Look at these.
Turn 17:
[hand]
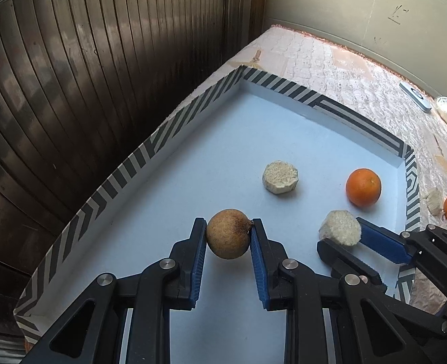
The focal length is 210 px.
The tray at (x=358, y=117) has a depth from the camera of 18.0 cm.
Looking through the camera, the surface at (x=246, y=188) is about 16.6 cm away.
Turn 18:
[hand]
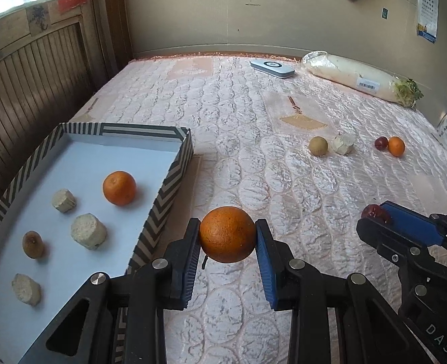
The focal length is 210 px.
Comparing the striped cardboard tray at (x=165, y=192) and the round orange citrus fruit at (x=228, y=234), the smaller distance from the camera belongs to the round orange citrus fruit.
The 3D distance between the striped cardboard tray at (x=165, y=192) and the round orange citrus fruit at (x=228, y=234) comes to 8.8 cm.
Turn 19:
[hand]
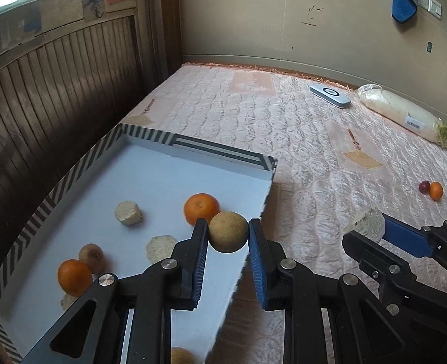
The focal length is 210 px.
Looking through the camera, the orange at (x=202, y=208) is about 18.3 cm away.
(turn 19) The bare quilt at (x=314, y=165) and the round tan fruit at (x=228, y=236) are 20.0 cm apart.
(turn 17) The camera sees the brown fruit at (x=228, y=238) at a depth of 10.4 cm.
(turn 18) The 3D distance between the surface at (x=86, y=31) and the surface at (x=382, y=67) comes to 115.3 cm.
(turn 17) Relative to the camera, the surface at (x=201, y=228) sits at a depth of 10.8 cm.
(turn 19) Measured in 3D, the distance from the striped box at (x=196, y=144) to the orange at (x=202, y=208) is 9.1 cm.
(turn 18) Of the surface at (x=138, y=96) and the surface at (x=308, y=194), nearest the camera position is the surface at (x=308, y=194).
